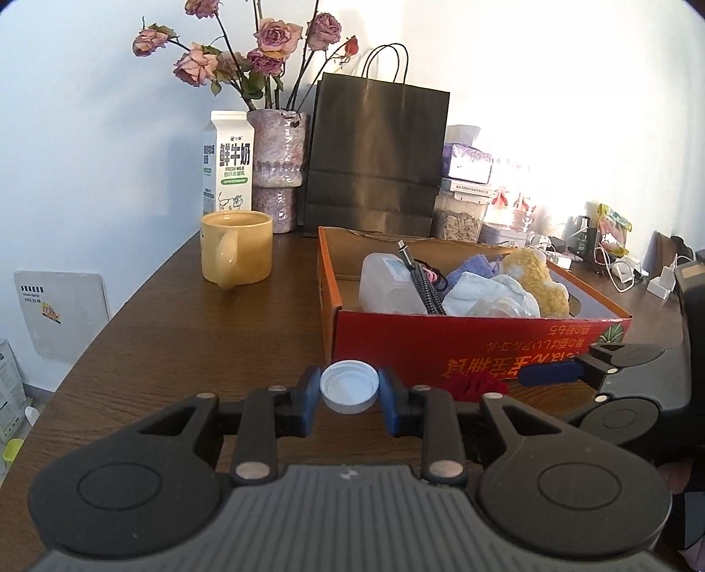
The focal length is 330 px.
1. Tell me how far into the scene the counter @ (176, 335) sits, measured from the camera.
0.285 meters
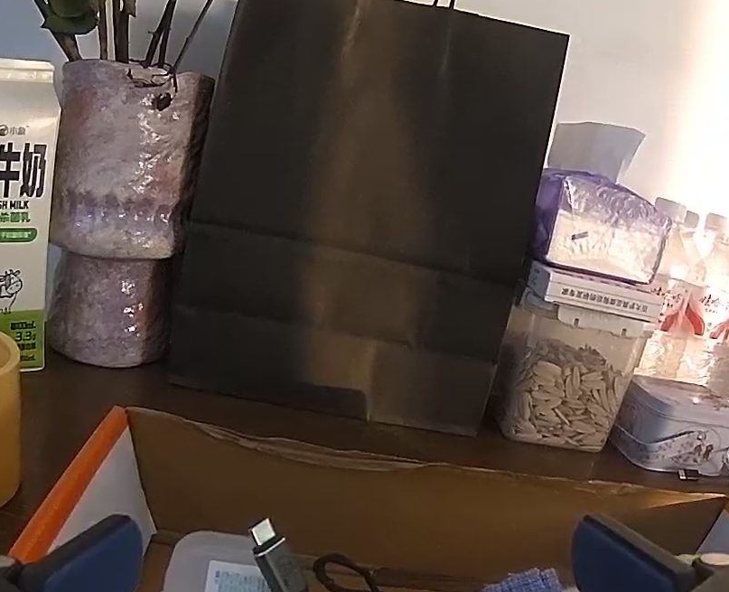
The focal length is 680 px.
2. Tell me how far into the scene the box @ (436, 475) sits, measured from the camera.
0.310 meters
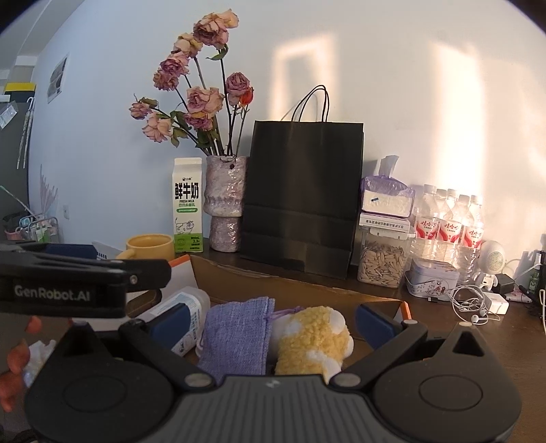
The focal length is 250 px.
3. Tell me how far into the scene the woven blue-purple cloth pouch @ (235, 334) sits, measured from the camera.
0.230 meters
